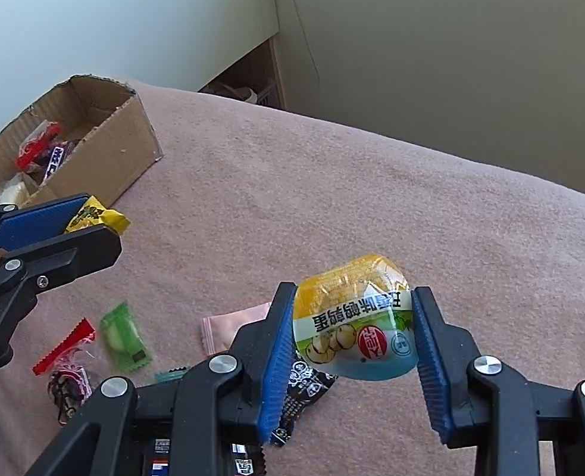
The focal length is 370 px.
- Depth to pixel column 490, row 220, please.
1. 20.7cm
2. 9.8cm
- 1.
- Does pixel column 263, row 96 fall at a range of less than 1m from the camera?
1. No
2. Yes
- 2.
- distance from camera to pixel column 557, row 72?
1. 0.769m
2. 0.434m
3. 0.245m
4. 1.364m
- 2.
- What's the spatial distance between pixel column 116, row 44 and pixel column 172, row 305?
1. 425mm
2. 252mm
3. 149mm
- 1.
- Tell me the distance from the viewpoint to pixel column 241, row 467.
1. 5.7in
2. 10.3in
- 1.
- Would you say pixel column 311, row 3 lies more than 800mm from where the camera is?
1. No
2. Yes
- 1.
